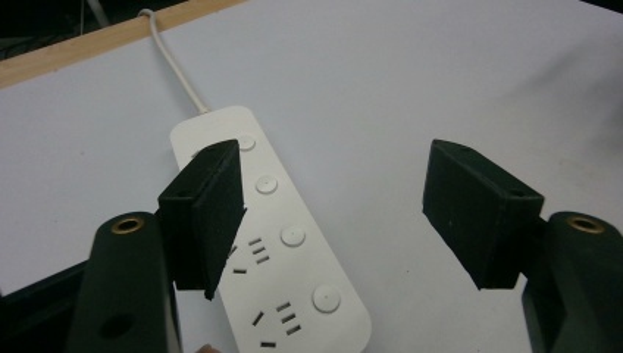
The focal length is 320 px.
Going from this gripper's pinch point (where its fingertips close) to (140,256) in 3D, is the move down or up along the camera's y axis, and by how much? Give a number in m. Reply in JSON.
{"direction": "down", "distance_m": 0.021}

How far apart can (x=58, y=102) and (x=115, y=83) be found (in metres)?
0.06

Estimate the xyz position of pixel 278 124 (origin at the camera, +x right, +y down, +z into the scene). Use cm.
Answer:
(-3.1, -4.9, 29.8)

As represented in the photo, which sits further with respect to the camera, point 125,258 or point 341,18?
point 341,18

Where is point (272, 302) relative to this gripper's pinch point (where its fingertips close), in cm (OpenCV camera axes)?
(-2.6, 7.3, 6.6)

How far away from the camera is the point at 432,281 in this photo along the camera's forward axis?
208mm

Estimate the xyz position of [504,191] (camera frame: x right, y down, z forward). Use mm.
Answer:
(46, 4, 75)

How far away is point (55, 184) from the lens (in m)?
0.26

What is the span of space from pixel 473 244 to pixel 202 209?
7.0 cm

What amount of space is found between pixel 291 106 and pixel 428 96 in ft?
0.45

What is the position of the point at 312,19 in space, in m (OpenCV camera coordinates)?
(0.001, -0.205, 0.416)

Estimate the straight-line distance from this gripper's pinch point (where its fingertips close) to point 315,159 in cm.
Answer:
16.5

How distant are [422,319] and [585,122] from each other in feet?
0.84

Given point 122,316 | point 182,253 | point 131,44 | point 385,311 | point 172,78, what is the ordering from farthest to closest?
point 131,44
point 172,78
point 385,311
point 182,253
point 122,316

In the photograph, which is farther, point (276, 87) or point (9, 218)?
point (276, 87)

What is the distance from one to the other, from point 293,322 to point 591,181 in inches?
10.32

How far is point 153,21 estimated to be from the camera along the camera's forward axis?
16.02 inches

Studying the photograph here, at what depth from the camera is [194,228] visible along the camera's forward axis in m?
0.07

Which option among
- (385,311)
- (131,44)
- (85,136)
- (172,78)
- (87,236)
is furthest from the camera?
(131,44)

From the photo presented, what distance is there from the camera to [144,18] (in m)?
0.43

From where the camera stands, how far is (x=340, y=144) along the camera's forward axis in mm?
282

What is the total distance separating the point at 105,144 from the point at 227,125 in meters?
0.12

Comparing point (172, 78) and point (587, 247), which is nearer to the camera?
point (587, 247)

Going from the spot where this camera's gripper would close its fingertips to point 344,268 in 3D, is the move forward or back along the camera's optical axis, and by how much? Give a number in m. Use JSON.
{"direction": "forward", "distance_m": 0.107}

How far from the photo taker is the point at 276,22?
413 mm

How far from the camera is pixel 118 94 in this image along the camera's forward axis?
32.7 centimetres

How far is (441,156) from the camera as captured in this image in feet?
0.32
